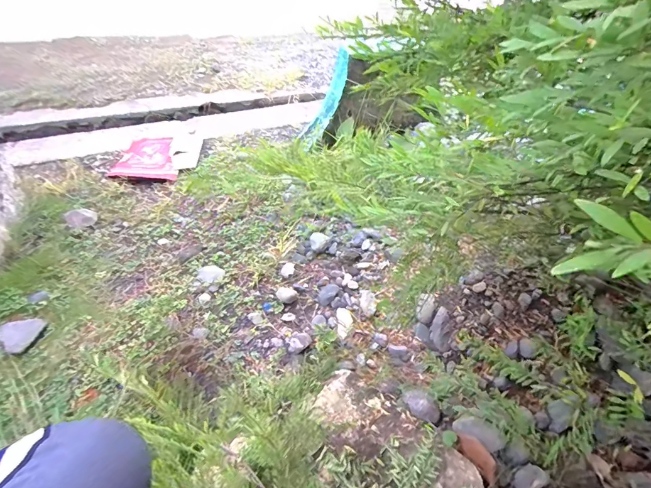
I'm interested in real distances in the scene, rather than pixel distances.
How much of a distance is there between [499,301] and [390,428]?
33.0 cm

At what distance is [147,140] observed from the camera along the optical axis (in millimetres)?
1452

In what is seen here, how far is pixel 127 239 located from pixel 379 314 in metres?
0.680

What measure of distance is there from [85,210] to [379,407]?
92.1cm

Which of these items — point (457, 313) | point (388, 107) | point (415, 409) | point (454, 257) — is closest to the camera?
point (415, 409)

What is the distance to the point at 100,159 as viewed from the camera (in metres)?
1.356

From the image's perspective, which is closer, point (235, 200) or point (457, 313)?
point (457, 313)

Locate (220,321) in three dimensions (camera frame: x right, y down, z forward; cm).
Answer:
(-22.9, 17.0, 83.7)

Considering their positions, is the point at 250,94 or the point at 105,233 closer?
the point at 105,233

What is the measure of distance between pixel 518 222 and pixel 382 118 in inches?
20.77

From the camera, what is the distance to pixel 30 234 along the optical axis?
3.067 ft

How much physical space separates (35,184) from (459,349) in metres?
1.181

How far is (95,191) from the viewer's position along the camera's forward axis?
1157 millimetres

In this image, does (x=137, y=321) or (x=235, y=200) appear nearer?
(x=137, y=321)

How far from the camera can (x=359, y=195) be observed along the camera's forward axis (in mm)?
1137

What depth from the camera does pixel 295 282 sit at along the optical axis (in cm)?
94.0

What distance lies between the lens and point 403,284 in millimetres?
895

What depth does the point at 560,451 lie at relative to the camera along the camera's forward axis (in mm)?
656

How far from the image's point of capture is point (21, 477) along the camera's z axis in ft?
0.989

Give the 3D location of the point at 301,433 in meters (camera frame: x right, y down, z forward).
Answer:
(-0.040, 0.311, 0.629)

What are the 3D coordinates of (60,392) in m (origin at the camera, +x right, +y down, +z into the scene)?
(-0.482, 0.271, 0.696)

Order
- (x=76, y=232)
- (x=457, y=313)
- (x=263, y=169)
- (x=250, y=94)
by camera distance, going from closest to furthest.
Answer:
(x=457, y=313) → (x=76, y=232) → (x=263, y=169) → (x=250, y=94)

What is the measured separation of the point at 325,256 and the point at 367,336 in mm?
264
